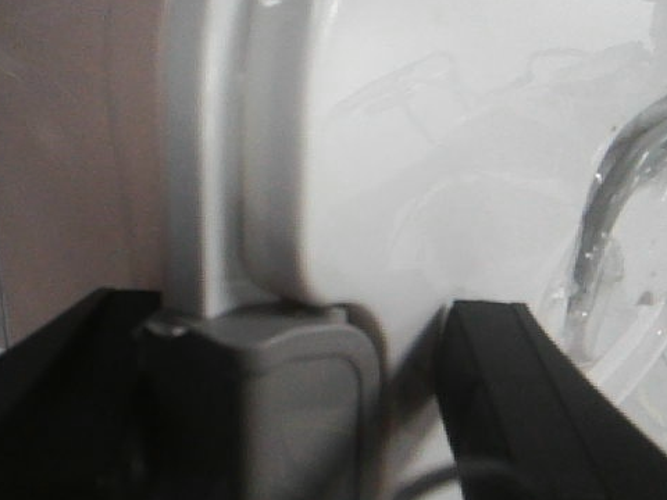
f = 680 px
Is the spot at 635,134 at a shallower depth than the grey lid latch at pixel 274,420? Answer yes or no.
No
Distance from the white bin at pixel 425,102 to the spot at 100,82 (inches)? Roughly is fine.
2 inches
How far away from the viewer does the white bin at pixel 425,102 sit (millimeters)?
99 millimeters
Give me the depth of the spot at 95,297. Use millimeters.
99 millimeters
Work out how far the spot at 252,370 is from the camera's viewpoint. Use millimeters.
82 millimeters
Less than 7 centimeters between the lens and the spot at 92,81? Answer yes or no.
No
